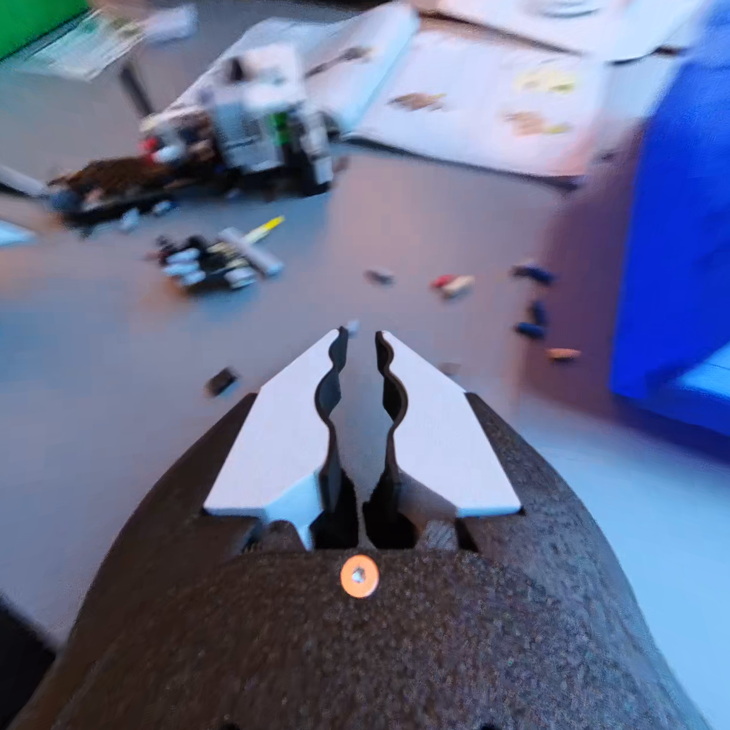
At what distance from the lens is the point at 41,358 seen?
0.197 metres

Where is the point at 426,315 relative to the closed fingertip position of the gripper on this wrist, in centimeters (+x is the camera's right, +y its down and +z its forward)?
(4.0, -1.6, 4.2)

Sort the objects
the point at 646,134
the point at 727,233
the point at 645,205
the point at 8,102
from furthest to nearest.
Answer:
the point at 8,102
the point at 646,134
the point at 645,205
the point at 727,233

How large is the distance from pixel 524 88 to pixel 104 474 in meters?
0.436

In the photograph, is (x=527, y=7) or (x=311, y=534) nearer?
(x=311, y=534)

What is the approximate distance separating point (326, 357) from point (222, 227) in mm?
186

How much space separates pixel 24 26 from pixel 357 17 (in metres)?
0.401

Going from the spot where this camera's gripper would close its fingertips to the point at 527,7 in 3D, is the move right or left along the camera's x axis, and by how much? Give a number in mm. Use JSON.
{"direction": "right", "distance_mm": 177}

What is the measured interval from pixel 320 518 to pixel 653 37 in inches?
20.24

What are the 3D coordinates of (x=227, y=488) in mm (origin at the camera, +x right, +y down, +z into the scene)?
(-30, 27, 68)

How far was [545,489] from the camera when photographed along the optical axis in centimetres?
6.7

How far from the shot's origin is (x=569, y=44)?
0.979 feet

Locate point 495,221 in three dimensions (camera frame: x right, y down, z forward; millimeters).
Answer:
(95, -104, 222)

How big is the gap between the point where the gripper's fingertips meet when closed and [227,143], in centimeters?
16.5

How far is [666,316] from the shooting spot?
0.451 feet

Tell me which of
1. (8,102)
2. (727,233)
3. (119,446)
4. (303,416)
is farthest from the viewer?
(8,102)

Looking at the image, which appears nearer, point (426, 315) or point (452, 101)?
point (426, 315)

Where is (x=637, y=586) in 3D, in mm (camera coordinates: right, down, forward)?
(119, 97, 134)

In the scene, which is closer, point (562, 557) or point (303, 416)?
point (562, 557)

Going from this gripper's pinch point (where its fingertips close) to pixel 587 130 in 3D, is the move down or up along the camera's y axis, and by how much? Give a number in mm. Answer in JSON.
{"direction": "up", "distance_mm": 176}

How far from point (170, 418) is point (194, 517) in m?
0.138

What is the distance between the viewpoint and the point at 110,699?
0.126 feet

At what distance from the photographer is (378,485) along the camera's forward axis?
15.5cm

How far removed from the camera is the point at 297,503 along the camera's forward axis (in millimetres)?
67

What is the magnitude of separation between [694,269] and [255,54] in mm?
275

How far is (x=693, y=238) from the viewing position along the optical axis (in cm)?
13.8

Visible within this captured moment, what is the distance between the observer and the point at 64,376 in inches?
7.51
